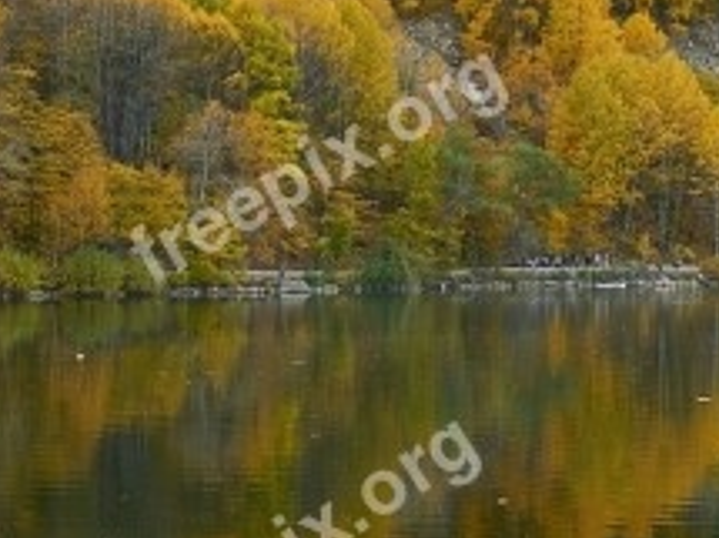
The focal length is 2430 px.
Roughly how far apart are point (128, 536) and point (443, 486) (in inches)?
207

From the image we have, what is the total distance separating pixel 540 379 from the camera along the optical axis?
1700 inches

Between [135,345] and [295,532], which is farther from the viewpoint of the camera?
[135,345]

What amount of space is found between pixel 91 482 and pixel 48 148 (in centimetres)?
5112

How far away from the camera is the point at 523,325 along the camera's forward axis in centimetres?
6354

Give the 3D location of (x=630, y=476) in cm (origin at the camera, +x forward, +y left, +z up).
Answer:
(2872, -321, -246)

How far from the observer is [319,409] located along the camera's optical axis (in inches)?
1429

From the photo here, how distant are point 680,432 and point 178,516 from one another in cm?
1085

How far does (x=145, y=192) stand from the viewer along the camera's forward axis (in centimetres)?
7873

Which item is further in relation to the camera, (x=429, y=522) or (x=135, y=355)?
(x=135, y=355)

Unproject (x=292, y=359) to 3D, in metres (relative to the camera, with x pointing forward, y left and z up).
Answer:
(47.45, 1.31, -1.77)

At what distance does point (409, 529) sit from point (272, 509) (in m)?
1.74

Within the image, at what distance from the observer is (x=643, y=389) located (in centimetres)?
4156

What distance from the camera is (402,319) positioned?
2586 inches

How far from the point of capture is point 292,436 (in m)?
32.4

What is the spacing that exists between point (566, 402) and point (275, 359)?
32.9ft

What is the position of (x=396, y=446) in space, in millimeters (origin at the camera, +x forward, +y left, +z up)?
(31240, -475, -2283)

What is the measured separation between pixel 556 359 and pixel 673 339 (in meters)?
9.32

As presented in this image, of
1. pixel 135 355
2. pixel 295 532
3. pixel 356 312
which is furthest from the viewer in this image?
pixel 356 312

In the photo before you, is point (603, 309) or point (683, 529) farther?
point (603, 309)

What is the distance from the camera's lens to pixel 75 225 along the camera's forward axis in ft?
247

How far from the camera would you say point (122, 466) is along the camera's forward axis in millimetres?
28799

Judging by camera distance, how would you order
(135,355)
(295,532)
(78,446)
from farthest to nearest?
(135,355) → (78,446) → (295,532)
